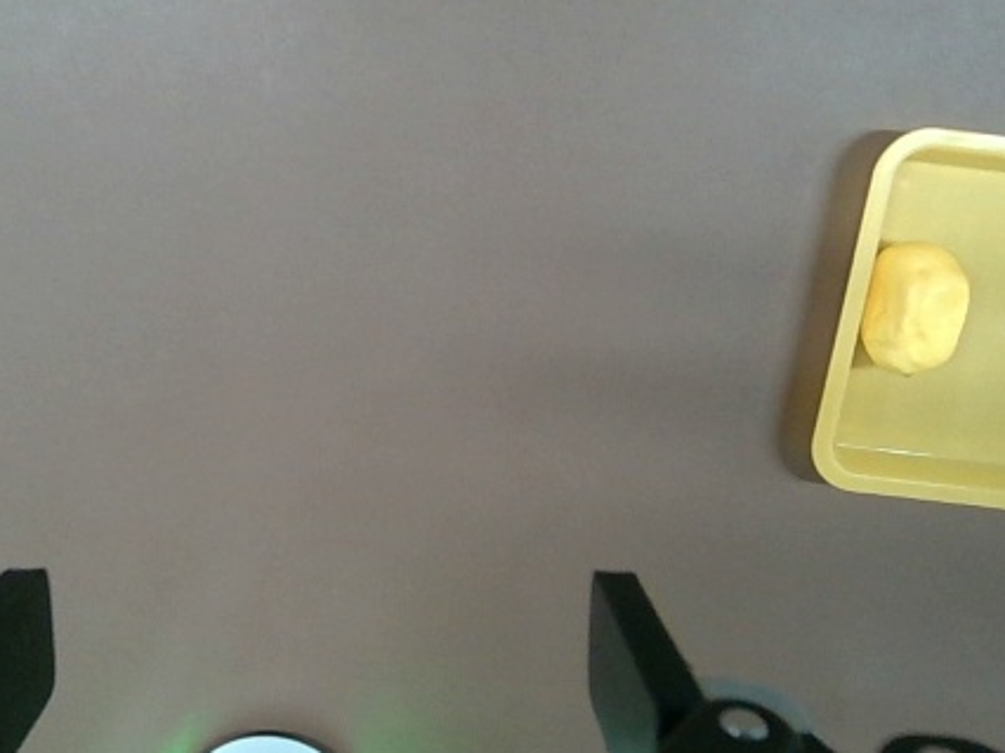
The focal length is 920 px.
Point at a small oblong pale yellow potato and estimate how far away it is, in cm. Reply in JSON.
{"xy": [921, 286], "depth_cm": 61.8}
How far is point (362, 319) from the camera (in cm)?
67.8
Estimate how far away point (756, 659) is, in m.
0.716
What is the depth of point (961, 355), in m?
0.666
